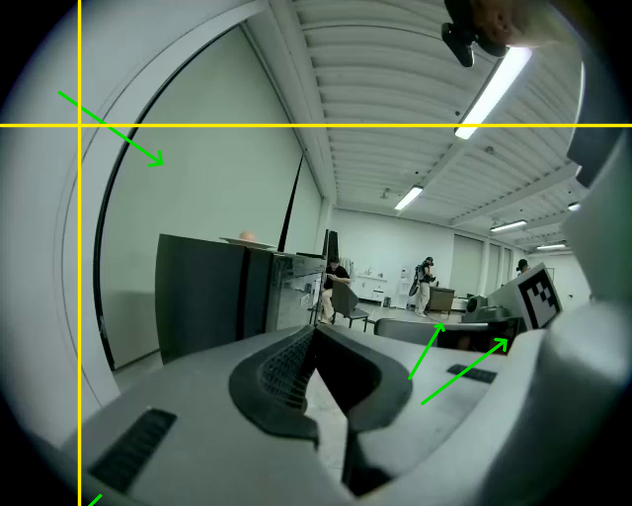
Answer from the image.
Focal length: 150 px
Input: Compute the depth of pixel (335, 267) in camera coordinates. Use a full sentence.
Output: Judging by eye, pixel (335, 267) is 2.8 meters from the camera.
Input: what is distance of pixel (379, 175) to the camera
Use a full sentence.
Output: Looking through the camera, pixel (379, 175) is about 3.0 meters away.
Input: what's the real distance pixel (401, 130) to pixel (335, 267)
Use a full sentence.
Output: The direct distance between pixel (401, 130) and pixel (335, 267) works out to 2.6 meters.
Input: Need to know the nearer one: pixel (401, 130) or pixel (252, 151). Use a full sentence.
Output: Comparing how far pixel (401, 130) and pixel (252, 151) are from the camera, the nearer is pixel (252, 151).
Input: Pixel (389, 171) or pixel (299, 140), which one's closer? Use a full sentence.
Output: When pixel (299, 140) and pixel (389, 171) are compared by distance to the camera, the closer is pixel (299, 140).
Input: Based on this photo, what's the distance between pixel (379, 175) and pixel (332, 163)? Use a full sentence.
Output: The distance from pixel (379, 175) to pixel (332, 163) is 1.1 meters.
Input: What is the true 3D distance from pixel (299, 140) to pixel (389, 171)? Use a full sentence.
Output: Pixel (299, 140) and pixel (389, 171) are 2.0 meters apart.
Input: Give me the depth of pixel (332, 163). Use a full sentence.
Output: The depth of pixel (332, 163) is 3.0 meters.
